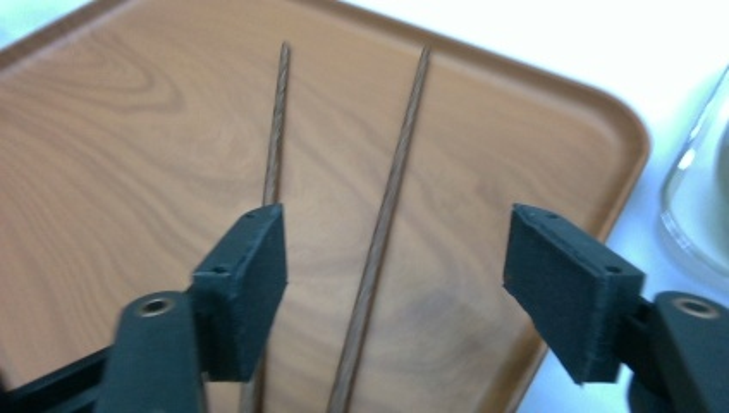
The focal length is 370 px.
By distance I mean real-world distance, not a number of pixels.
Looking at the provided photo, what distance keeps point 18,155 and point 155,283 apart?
138 millimetres

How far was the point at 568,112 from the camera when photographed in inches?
7.32

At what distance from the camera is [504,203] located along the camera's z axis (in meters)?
0.162

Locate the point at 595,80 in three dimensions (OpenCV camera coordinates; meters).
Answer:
(0.127, -0.069, 0.201)

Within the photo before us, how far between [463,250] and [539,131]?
7.7 centimetres

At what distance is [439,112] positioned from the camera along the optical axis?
0.643 ft

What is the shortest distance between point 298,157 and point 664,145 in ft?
0.574

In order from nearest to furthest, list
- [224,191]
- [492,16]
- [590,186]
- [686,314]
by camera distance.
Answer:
1. [686,314]
2. [590,186]
3. [224,191]
4. [492,16]

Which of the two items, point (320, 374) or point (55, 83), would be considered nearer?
point (320, 374)

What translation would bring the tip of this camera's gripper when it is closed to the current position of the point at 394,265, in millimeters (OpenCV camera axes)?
(4, 16, 40)

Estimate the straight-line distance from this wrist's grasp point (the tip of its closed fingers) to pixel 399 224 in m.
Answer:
0.051

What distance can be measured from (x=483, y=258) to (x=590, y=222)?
4.7 centimetres

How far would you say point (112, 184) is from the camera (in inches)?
7.65

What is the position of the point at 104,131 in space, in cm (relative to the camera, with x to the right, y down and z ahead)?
(-15.2, -4.5, 21.8)

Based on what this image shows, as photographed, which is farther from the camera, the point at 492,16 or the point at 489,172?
the point at 492,16

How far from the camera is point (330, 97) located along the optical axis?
0.696ft

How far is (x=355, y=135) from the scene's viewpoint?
19.4 centimetres

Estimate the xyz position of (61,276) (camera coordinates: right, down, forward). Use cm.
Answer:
(-13.7, 3.1, 16.8)

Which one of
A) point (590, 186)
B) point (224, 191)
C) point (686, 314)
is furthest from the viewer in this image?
point (224, 191)

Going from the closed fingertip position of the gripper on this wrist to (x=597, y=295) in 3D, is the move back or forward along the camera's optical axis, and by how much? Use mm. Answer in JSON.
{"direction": "back", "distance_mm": 44}

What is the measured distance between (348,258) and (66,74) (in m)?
0.249

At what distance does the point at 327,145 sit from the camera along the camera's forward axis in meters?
0.192

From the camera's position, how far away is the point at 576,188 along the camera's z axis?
162mm

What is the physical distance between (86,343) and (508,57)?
23.8cm

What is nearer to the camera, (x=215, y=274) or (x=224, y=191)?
(x=215, y=274)

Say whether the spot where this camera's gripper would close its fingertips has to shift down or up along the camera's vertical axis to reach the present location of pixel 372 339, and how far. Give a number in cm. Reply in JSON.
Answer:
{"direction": "down", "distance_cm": 4.1}

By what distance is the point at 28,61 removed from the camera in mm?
268
